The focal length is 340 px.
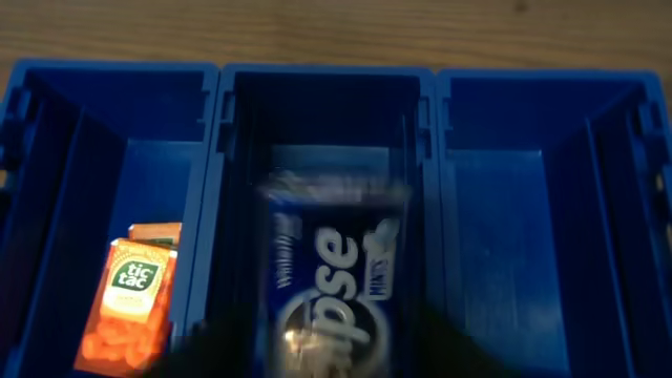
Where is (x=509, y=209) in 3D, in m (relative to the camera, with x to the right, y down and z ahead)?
(0.114, 0.011, 0.222)

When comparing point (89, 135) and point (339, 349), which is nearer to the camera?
point (339, 349)

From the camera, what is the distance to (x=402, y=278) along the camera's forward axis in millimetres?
83

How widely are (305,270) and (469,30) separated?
257 mm

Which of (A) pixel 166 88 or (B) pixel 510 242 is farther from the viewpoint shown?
(B) pixel 510 242

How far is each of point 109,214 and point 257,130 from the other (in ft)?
0.35

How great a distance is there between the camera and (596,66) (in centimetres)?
25.3

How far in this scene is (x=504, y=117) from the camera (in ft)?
0.62

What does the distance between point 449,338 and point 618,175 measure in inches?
5.95

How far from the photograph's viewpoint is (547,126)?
19.7 cm

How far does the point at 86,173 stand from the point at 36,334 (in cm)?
8.4

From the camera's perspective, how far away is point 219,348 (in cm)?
7.0

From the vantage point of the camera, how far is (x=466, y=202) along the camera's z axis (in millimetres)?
224

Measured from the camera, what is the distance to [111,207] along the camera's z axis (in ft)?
0.70

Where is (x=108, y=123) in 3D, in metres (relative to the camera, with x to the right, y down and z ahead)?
(-0.136, -0.042, 0.207)

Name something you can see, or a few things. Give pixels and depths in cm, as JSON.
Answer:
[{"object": "blue pack", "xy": [331, 284], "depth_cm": 8.1}]

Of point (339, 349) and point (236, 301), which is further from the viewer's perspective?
point (236, 301)

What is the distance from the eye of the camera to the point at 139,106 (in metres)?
0.19
